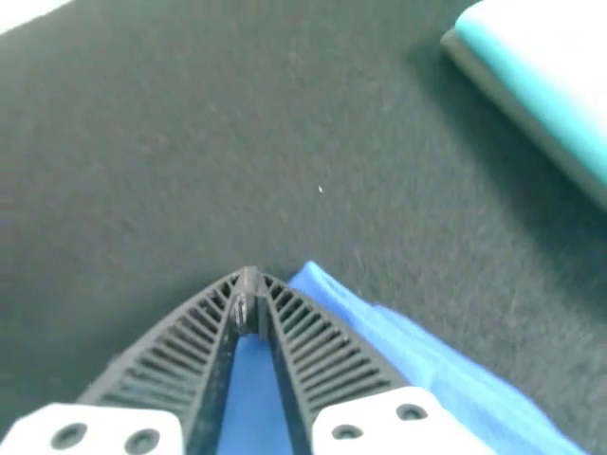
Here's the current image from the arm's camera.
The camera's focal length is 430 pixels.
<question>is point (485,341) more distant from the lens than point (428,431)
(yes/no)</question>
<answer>yes</answer>
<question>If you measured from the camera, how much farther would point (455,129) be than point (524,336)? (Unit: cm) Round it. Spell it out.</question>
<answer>five centimetres</answer>
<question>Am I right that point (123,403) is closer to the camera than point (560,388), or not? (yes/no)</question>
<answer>yes</answer>
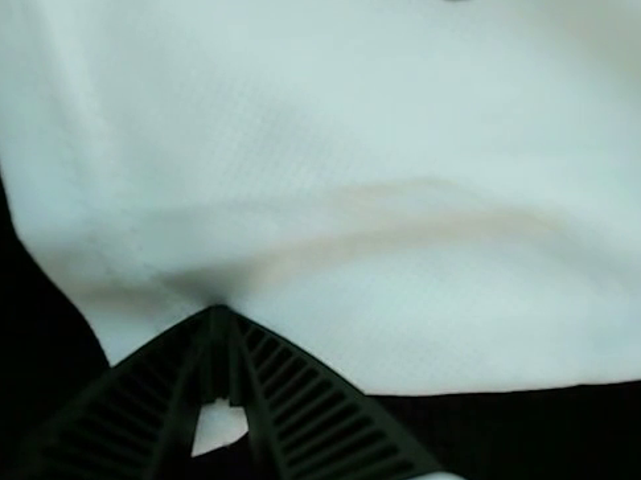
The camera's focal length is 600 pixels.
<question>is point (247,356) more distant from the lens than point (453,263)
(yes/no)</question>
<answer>no</answer>
